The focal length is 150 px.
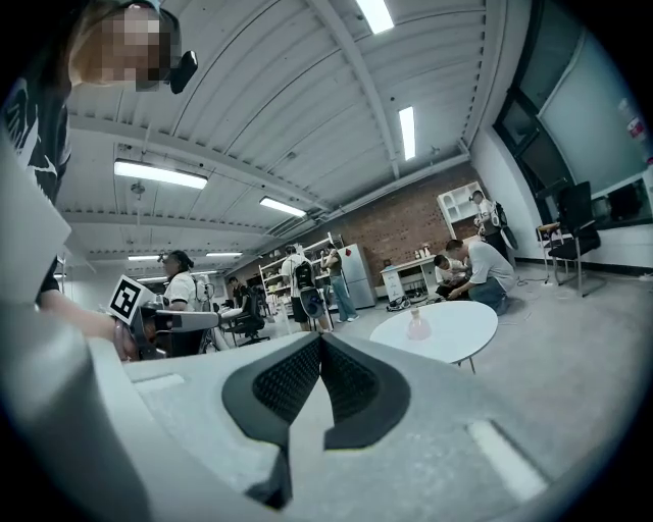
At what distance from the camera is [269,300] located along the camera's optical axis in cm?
480.2

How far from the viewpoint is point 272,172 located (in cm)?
238.8

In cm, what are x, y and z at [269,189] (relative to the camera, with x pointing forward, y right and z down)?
(278.7, -106.8, -135.3)

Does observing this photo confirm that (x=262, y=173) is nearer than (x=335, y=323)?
Yes

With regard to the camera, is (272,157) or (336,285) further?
(336,285)

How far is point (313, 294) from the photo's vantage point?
7.036 feet

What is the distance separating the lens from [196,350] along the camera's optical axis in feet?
0.69

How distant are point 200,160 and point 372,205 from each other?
371.1cm

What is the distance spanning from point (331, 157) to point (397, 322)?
2718 mm

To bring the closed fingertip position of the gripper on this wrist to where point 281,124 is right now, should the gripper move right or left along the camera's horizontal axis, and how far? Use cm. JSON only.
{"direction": "left", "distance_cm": 53.8}

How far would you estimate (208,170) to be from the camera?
1787 millimetres

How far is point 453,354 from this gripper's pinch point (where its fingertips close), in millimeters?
437

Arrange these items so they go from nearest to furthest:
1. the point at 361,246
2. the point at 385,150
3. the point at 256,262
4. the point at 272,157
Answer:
the point at 272,157
the point at 385,150
the point at 361,246
the point at 256,262

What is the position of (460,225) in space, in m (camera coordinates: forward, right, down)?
(2.670, 2.957, -0.699)

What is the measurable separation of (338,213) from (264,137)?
269.3cm

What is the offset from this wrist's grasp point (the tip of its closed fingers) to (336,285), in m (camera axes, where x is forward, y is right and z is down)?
(2.807, 0.233, 0.485)

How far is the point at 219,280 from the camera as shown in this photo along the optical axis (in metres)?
5.18

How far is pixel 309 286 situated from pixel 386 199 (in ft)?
9.90

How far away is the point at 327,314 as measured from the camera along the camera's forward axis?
2669 mm

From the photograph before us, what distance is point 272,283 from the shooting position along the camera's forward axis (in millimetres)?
4930

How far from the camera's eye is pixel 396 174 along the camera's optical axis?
121.95 inches

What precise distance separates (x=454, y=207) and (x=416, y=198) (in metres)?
0.92

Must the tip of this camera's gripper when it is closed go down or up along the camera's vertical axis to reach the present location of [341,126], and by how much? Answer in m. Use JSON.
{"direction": "up", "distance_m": 1.925}

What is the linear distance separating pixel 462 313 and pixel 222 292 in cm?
643.7

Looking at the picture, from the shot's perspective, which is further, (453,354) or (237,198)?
(237,198)

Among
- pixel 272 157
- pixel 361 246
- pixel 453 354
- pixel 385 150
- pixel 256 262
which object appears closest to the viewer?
pixel 453 354

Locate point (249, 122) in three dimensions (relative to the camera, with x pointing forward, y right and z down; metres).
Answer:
(1.365, -0.885, -1.600)
